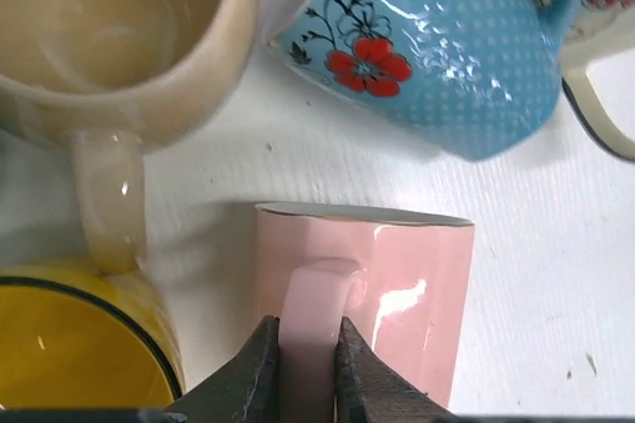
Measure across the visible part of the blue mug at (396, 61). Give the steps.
True size ≈ 10.0 cm
Edges: (285, 61), (558, 61)
Size in pixels = 558 - 285 = 273 px
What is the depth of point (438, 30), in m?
0.16
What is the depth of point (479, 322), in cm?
25.9
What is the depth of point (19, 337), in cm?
19.2
